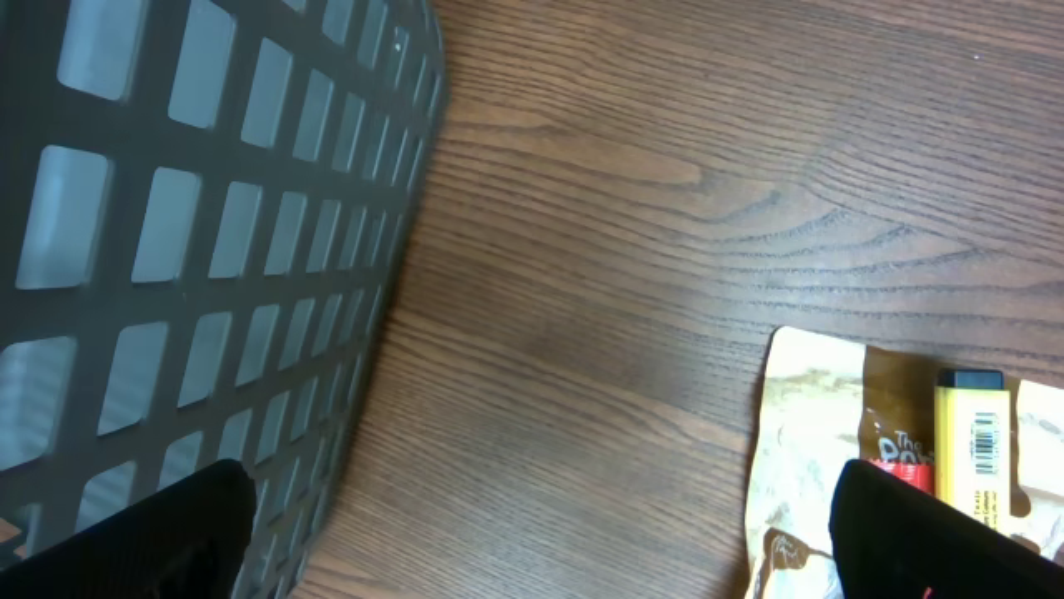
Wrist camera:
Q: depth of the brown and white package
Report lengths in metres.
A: It's about 0.257 m away.
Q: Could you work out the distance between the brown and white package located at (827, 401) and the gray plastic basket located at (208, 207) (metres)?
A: About 0.263 m.
